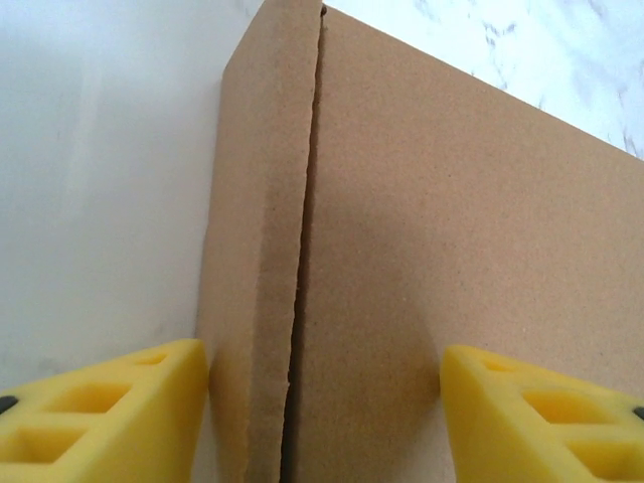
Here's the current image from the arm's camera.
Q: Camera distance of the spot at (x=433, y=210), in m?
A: That's 0.103 m.
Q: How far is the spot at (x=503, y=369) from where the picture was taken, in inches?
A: About 3.0 in from the camera.
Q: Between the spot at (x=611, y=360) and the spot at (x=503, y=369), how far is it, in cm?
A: approx 9.1 cm
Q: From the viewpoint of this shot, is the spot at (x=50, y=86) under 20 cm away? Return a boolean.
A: True
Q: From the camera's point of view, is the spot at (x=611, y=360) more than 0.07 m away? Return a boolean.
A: True
